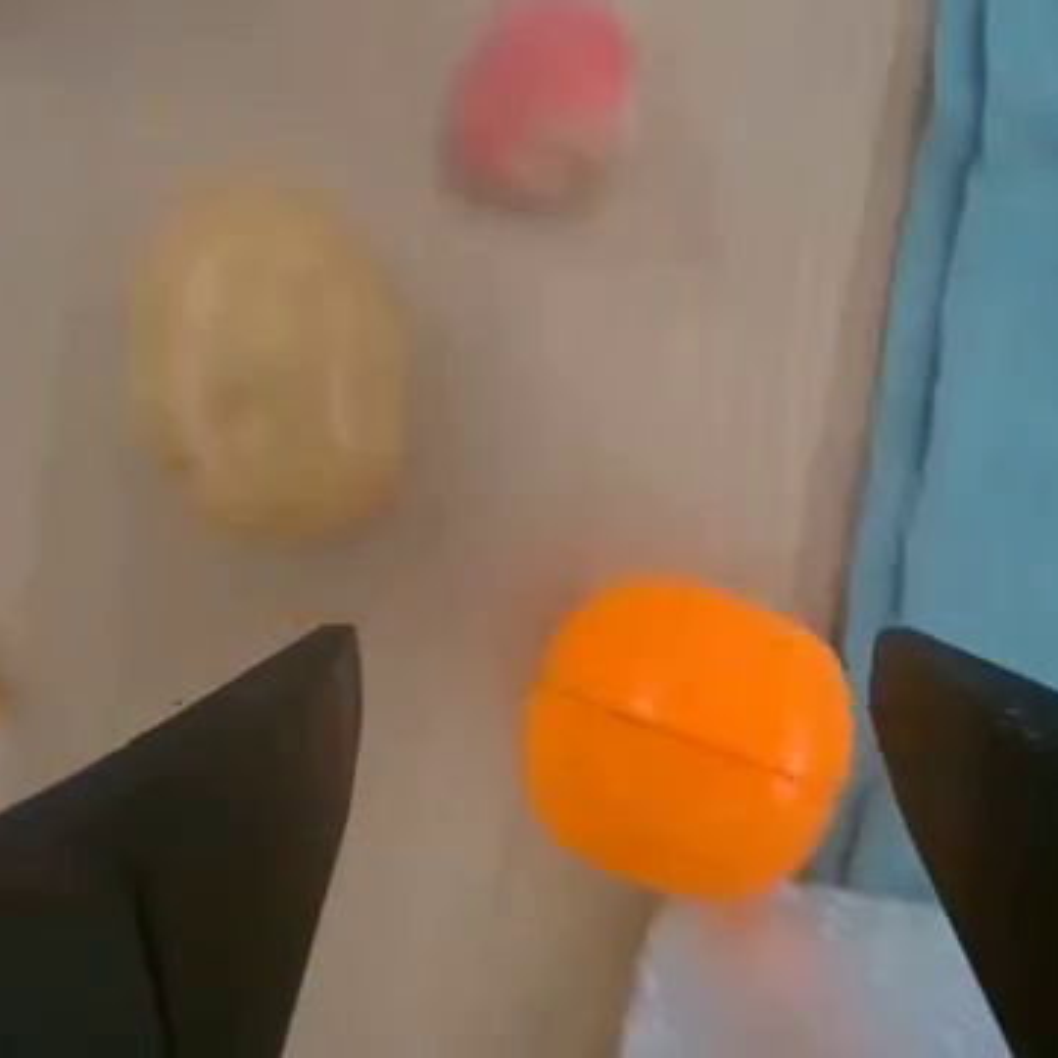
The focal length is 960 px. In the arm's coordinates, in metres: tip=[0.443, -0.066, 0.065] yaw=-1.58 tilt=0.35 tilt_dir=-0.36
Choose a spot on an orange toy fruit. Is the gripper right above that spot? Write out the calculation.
Orange toy fruit: pixel (692, 700)
Going straight down, the gripper lands at: (515, 607)
Gap right in the image: about 0.020 m
Gap up in the image: about -0.009 m
Image right, in the arm's axes = (cos(yaw), sin(yaw)) = (cos(-1.58), sin(-1.58)) = (-0.009, -1.000)
Image up, in the arm's axes = (-sin(yaw), cos(yaw)) = (1.000, -0.009)
Move = gap right * image right + gap up * image up = 0.020 * (-0.009, -1.000) + (-0.009) * (1.000, -0.009) = (-0.009, -0.020) m
Target = tip + move = (0.443, -0.066) + (-0.009, -0.020) = (0.434, -0.086) m
Length of the move = sqrt((-0.009)^2 + (-0.020)^2) = 0.022 m
Lined up (within 0.02 m)? 0.022 >= 0.02, so no
